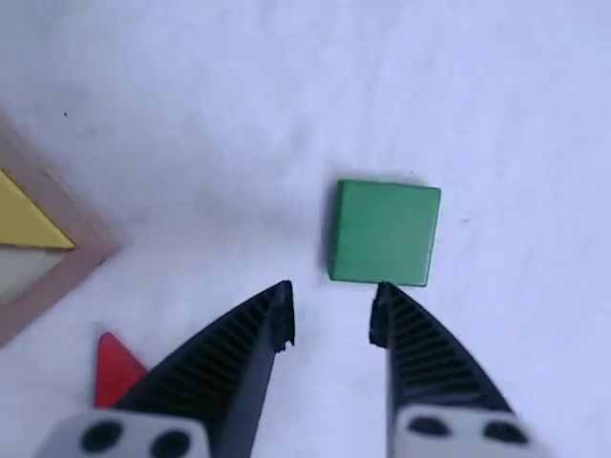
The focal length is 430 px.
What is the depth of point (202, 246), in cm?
15.1
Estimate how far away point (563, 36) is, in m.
0.146
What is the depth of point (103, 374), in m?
0.152
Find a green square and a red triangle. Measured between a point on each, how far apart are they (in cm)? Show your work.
Green square: at (387, 232), depth ≈ 14.5 cm
Red triangle: at (115, 370), depth ≈ 15.2 cm
Difference across the image ≈ 10.6 cm
Depth difference = 15.2 − 14.5 = 0.7 cm
Straight-line distance = √(difference across the image² + depth difference²) = √(10.6² + 0.7²) = 10.6 cm
